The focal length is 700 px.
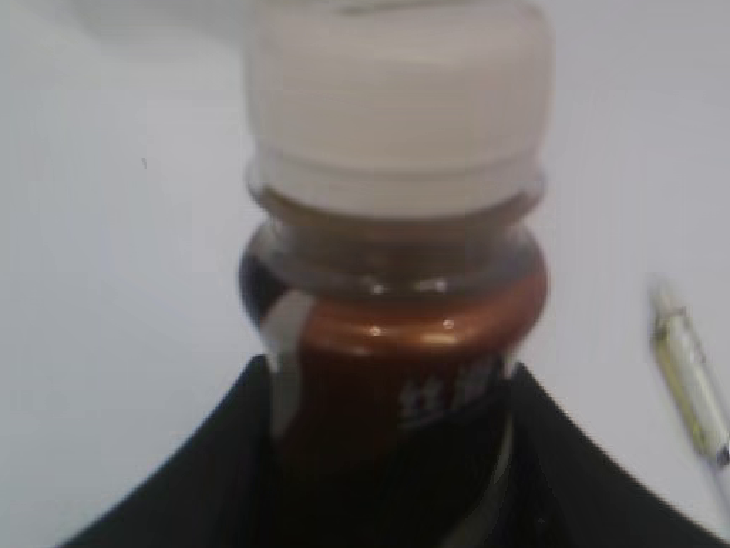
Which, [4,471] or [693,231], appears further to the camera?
[693,231]

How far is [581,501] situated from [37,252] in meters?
0.222

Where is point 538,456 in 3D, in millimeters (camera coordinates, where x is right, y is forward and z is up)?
(21, 89, -22)

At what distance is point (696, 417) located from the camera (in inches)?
9.91

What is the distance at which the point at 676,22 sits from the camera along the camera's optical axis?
0.903ft

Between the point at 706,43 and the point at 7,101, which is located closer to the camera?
the point at 7,101

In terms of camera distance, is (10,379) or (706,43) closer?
(10,379)

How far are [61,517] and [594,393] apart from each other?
0.186 meters

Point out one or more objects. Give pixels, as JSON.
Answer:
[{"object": "coffee", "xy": [396, 333]}]

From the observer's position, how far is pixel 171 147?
256mm

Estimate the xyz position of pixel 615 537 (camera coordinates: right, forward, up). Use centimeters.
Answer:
(2.5, 7.1, -2.6)

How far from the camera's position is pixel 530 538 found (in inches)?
3.66

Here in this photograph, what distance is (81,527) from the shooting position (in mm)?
238

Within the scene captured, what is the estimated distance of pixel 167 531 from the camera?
0.240 ft

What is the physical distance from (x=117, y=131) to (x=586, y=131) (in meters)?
0.177

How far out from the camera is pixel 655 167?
0.268m

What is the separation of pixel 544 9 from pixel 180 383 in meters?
0.198

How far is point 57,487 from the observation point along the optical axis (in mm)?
240
